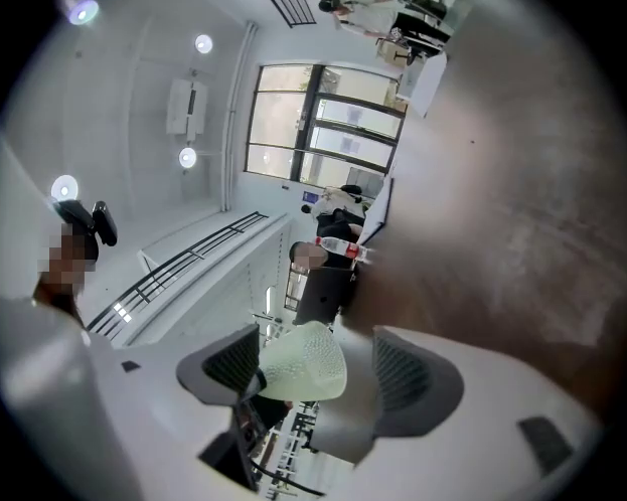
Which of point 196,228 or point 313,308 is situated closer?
point 313,308

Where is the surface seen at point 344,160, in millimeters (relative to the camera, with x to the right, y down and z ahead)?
(798, -2331, 3543)

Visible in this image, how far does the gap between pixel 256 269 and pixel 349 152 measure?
12.522ft

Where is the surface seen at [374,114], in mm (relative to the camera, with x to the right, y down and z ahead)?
(1455, -3278, 2760)

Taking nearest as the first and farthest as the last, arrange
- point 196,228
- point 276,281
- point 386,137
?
point 386,137 < point 196,228 < point 276,281

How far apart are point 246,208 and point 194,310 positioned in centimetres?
370.3

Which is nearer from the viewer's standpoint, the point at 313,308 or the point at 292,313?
the point at 313,308

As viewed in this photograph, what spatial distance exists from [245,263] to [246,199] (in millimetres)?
2750

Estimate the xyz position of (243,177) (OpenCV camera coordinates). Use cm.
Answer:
(-218.7, -226.0, 421.4)

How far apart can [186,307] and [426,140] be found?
8.266ft

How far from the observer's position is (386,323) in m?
0.26

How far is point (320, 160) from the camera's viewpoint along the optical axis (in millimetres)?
3728

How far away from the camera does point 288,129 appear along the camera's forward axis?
11.401ft

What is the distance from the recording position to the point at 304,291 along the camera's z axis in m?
0.58

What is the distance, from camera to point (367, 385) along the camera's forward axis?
8.67 inches

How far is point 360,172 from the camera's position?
11.536ft

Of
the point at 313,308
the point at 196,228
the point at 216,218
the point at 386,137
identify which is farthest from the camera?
the point at 216,218

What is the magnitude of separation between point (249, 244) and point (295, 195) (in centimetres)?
201.1

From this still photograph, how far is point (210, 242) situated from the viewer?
305.1 centimetres

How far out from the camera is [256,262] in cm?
358.7

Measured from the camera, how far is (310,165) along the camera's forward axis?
385.9cm

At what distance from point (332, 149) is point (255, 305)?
4828 millimetres

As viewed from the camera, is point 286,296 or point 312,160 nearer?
point 312,160
